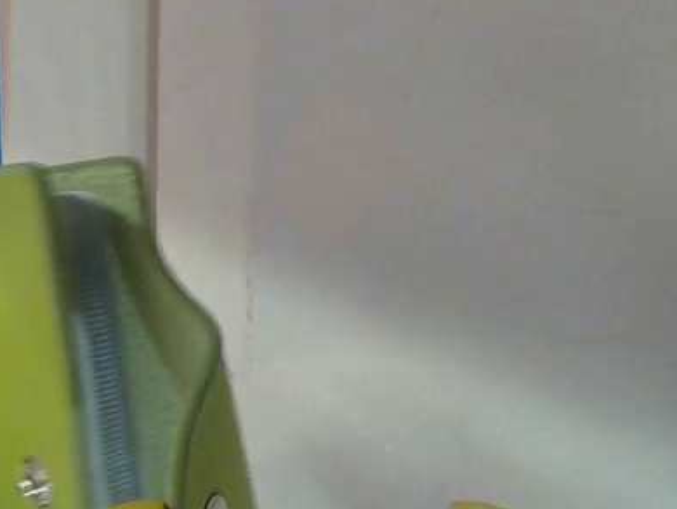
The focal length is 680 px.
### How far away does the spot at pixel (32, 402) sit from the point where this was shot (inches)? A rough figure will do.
approximately 4 in

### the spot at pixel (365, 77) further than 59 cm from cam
nope

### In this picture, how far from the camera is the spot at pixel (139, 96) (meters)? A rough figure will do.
approximately 0.65 m

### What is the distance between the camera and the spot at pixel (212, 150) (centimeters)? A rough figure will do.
approximately 51 cm

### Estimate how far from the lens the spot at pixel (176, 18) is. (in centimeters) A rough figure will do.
approximately 57 cm

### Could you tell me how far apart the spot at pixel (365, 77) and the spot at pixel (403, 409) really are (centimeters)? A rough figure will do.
approximately 17 cm

